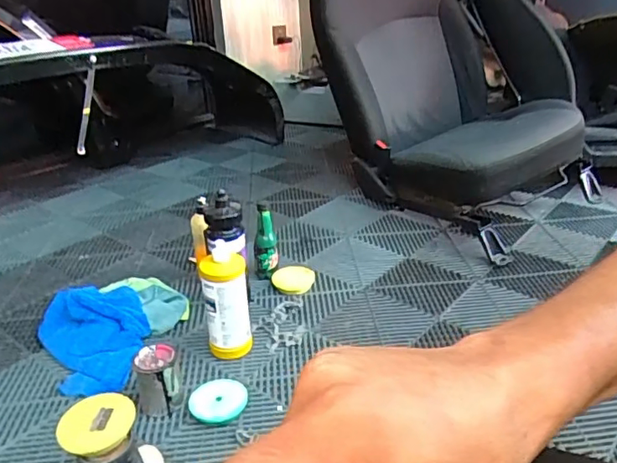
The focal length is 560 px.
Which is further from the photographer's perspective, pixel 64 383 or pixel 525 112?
pixel 525 112

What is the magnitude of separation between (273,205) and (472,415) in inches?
59.28

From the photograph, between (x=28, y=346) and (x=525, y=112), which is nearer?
(x=28, y=346)

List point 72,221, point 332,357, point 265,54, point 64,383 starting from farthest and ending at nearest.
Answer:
point 265,54, point 72,221, point 64,383, point 332,357

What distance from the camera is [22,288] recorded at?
1.36 metres

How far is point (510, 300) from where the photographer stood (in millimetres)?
1231

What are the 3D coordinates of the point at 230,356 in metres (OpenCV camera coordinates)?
(-0.148, 0.239, 1.086)

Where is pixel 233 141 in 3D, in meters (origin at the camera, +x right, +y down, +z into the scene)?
(-0.303, -0.366, 2.292)

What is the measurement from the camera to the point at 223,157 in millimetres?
2099

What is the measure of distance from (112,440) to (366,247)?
84.8cm

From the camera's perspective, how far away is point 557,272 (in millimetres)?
1312

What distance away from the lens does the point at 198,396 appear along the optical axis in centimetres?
96.7

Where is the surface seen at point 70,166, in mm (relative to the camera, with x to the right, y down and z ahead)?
(-848, -233, 2058)

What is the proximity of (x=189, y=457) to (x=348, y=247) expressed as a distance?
709 mm

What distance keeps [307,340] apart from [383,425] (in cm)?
96.0

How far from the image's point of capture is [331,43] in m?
1.50

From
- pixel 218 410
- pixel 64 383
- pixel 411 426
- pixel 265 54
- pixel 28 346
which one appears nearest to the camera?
pixel 411 426

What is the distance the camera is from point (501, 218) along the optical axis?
5.118 feet

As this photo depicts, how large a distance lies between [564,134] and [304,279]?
0.71 m

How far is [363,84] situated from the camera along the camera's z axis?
61.93 inches

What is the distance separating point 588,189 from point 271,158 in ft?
3.56

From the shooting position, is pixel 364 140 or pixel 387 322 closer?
pixel 387 322

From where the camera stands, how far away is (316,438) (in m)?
0.18
